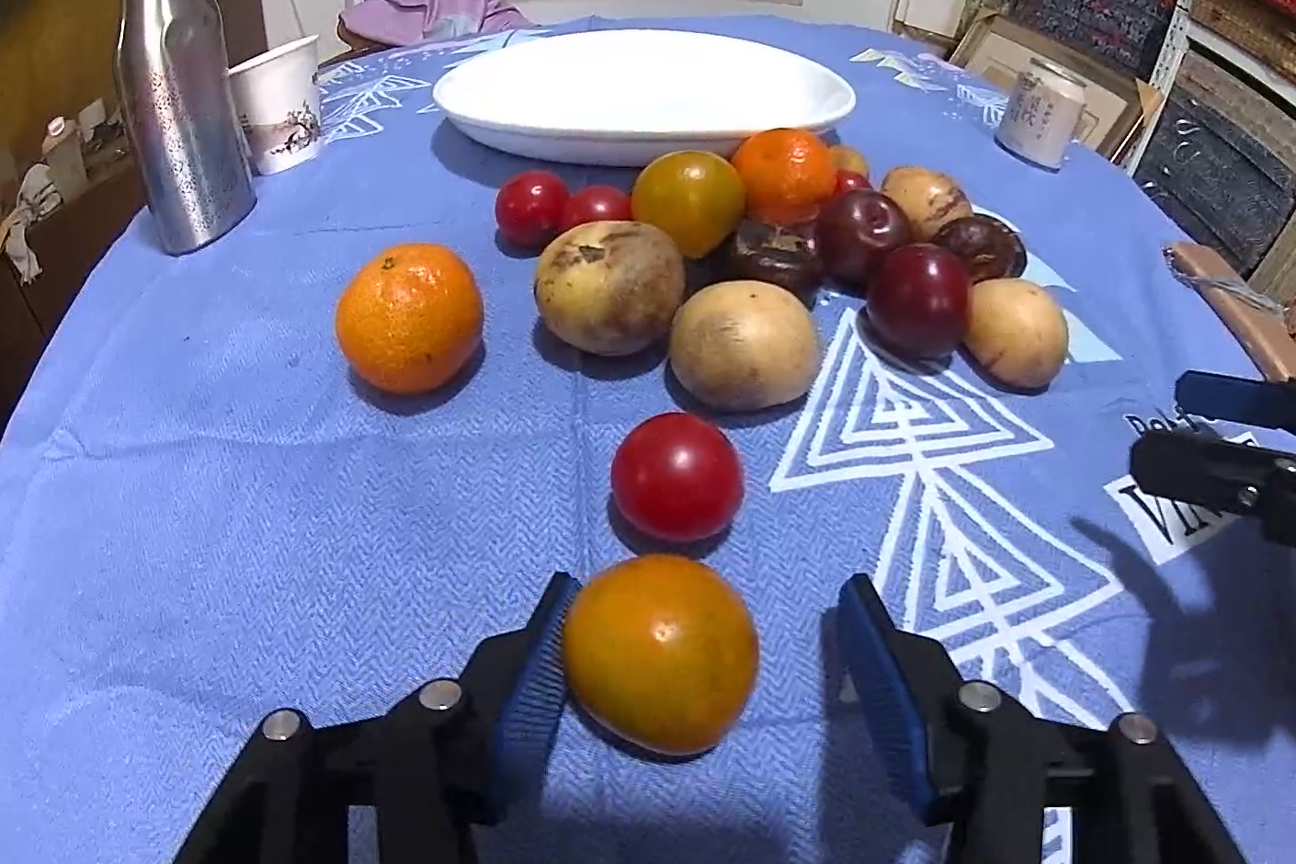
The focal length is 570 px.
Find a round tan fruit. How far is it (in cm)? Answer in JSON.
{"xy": [608, 283], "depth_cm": 15.1}
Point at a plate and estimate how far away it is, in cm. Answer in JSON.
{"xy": [619, 96], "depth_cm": 31.7}
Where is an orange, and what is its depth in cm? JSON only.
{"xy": [409, 316], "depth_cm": 13.6}
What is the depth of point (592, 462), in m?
0.150
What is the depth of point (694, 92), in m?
0.334
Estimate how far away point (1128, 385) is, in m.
0.203
